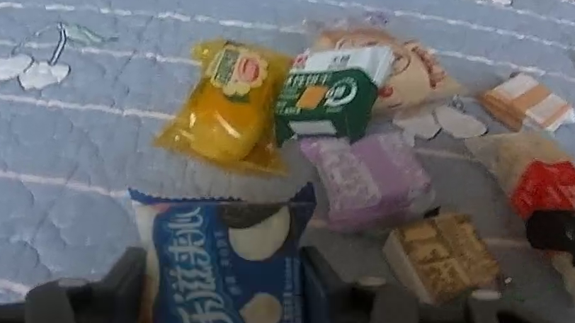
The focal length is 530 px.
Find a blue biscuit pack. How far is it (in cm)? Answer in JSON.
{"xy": [225, 264], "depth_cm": 13.0}
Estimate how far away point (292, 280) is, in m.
0.12
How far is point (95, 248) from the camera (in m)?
0.24
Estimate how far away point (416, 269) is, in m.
0.22
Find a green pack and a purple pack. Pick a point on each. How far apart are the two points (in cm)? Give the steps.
Green pack: at (327, 95), depth ≈ 28.7 cm
Purple pack: at (374, 181), depth ≈ 25.3 cm
Offset in the image plane ≈ 4.8 cm
Depth offset = 28.7 - 25.3 = 3.4 cm
Total distance = √(offset in the image plane² + depth offset²) = √(4.8² + 3.4²) = 5.9 cm
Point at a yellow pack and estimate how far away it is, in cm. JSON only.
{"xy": [225, 123], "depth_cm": 27.2}
